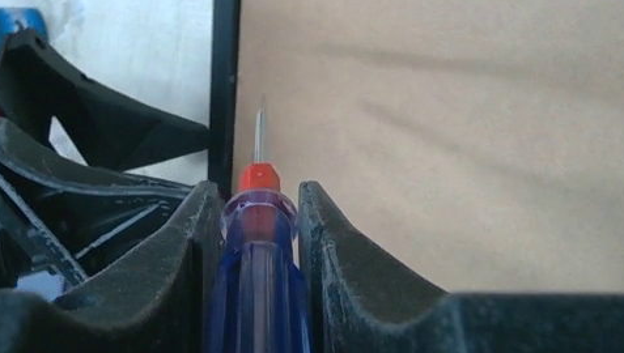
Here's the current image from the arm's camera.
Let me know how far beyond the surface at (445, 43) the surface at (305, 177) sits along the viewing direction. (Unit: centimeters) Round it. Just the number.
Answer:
7
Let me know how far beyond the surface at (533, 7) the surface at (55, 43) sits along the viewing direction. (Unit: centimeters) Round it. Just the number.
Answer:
31
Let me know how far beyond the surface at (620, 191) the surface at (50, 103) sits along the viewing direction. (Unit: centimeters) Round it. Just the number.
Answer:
11
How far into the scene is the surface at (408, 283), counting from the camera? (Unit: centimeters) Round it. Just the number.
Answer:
8
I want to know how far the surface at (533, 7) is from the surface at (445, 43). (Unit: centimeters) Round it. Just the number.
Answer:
3
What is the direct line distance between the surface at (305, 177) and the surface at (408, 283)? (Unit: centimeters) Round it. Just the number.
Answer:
20
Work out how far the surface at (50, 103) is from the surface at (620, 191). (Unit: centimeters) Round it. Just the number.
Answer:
27
